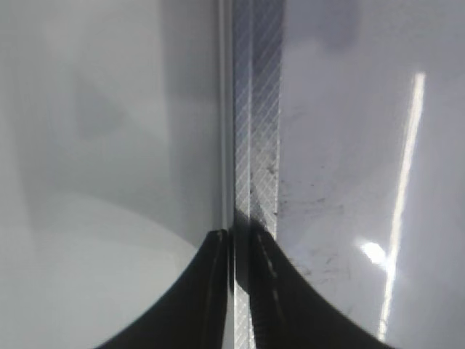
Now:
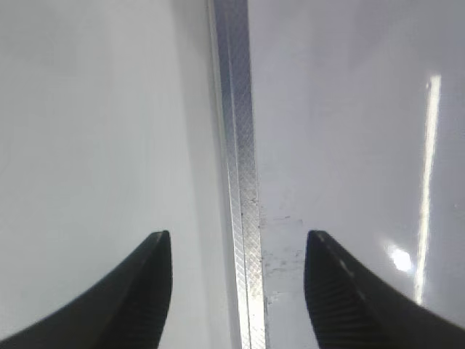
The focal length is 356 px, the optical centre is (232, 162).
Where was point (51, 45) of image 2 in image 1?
out of view
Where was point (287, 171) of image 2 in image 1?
[329, 121]
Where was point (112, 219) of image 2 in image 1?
[15, 189]
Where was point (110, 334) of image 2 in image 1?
on the gripper
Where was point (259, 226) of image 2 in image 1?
[274, 212]
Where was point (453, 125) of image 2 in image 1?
out of view
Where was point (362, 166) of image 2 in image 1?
[442, 124]
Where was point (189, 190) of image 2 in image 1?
[162, 145]
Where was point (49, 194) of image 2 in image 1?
out of view
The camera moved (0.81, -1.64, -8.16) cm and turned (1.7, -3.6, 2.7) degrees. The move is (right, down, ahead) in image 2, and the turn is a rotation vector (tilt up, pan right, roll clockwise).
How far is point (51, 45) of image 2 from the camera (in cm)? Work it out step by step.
Match in image 1: out of view, so can't triangulate
Depth by eye ≈ 15.8 cm
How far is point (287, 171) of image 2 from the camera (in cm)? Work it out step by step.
Match in image 1: (329, 121)
Lens distortion: small
Without the rotation = (329, 121) rotated by (-1.7, 3.6, -2.7) degrees = (351, 126)
Parallax in x = 351 − 287 = 64 px
Pixels from centre = 351 − 232 = 119 px
Depth = (focal length × move right − pixels from centre × move ahead) ÷ parallax = (356 × 0.81 − 119 × (-8.16)) ÷ 64 = (288.36 − (-971.04)) ÷ 64 = 1259.4 ÷ 64 = 19.7 cm
